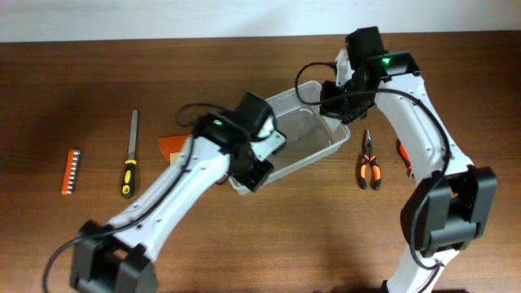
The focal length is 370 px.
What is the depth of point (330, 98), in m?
0.746
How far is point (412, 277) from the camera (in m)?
0.594
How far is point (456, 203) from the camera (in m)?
0.514
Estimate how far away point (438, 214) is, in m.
0.469
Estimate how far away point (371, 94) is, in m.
0.609
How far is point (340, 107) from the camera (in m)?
0.743
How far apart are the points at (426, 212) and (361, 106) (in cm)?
29.4
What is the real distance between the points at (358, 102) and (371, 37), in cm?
12.0
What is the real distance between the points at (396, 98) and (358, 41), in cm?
16.7
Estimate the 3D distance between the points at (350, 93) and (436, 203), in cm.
30.8
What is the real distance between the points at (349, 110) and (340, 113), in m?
0.020
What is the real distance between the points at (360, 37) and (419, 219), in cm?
33.3
